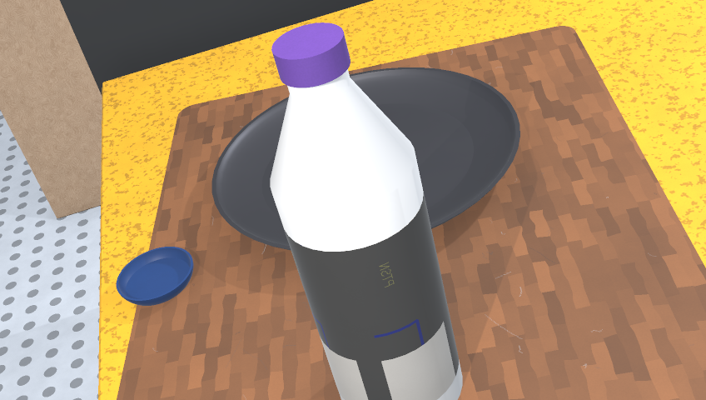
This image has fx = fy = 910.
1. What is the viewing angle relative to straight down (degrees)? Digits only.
54
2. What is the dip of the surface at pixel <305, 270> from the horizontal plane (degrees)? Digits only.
89
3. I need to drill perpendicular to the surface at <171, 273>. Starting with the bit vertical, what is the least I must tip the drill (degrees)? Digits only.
0
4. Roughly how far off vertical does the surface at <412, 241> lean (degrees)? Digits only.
0
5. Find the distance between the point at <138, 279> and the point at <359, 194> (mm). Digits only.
280
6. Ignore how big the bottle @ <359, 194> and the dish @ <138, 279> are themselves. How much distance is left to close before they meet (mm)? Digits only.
139
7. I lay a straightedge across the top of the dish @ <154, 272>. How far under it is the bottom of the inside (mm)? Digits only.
7
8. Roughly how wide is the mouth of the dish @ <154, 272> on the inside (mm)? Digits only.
50
